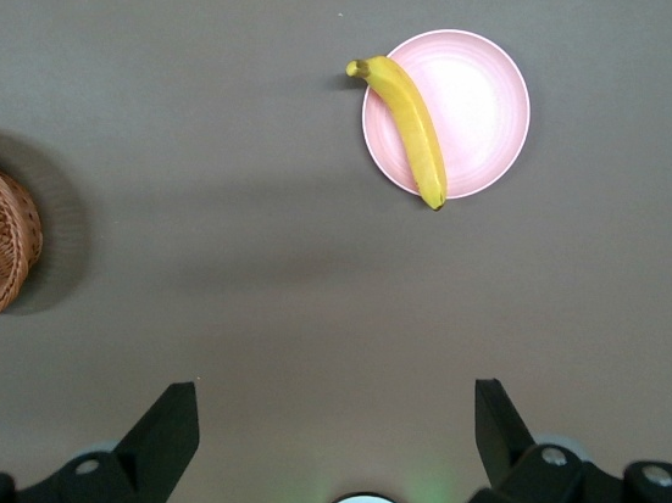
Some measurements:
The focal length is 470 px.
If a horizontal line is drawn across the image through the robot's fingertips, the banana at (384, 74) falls above it.
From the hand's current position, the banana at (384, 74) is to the right.
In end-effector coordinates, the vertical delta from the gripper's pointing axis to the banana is 7 in up.
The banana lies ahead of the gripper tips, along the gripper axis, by 15 in.
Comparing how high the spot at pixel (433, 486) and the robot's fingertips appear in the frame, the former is lower.
